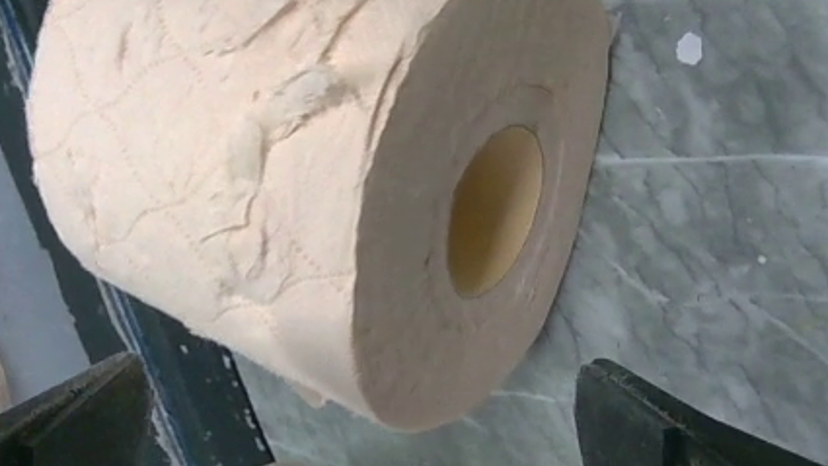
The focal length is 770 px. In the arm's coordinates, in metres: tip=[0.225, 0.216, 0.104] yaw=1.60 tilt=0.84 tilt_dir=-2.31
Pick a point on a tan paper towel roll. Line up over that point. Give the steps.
Tan paper towel roll: at (314, 129)
Where the gripper would land: (408, 351)
Gap right in the image ~ -0.011 m
Gap up in the image ~ 0.045 m
Image right, in the arm's axes = (cos(yaw), sin(yaw)) = (cos(1.60), sin(1.60)) = (-0.029, 1.000)
Image up, in the arm's axes = (-sin(yaw), cos(yaw)) = (-1.000, -0.029)
Move = gap right * image right + gap up * image up = -0.011 * (-0.029, 1.000) + 0.045 * (-1.000, -0.029) = (-0.045, -0.012) m
Target = tip + move = (0.225, 0.216) + (-0.045, -0.012) = (0.180, 0.204) m
Length of the move = sqrt((-0.045)**2 + (-0.012)**2) = 0.047 m
Lined up to begin with (within 0.02 m)? 0.047 >= 0.02, so no
